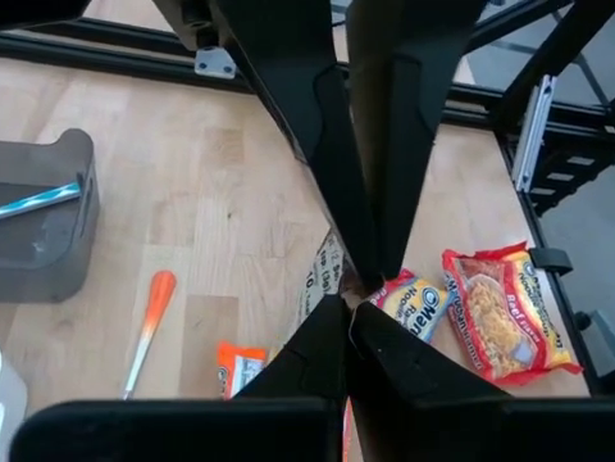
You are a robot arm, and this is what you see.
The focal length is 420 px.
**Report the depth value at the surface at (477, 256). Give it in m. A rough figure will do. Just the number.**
0.45

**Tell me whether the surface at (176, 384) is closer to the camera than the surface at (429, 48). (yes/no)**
no

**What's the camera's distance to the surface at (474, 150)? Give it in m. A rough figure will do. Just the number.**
0.59

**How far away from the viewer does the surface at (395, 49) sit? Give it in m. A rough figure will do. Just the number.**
0.08

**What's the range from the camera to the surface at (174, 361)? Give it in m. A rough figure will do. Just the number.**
0.35

